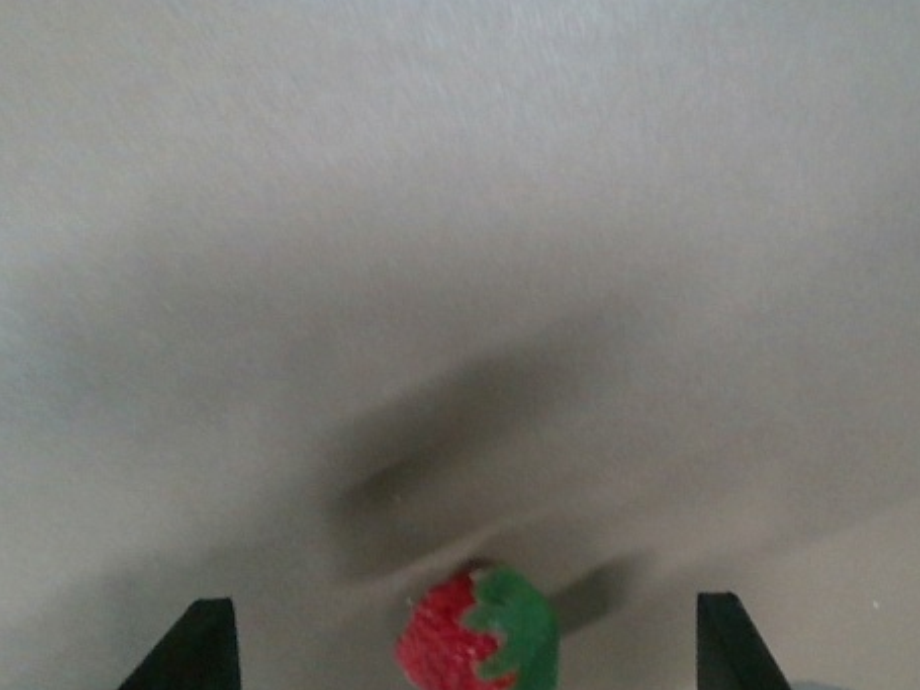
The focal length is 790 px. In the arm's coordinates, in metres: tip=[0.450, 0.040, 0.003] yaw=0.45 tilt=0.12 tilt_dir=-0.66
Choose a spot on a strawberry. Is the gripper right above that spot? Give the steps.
Strawberry: at (478, 646)
Where the gripper would land: (469, 595)
Gap right in the image ≈ 0.001 m
Gap up in the image ≈ -0.008 m
Image right, in the arm's axes = (cos(yaw), sin(yaw)) = (cos(0.45), sin(0.45)) = (0.900, 0.435)
Image up, in the arm's axes = (-sin(yaw), cos(yaw)) = (-0.435, 0.900)
Move = gap right × image right + gap up × image up = 0.001 × (0.900, 0.435) + (-0.008) × (-0.435, 0.900) = (0.004, -0.007) m
New position = tip + move = (0.450, 0.040) + (0.004, -0.007) = (0.454, 0.033) m
Distance to move = √(0.004² + (-0.007)²) = 0.008 m
Lined up (within 0.02 m)? 0.008 < 0.02, so yes
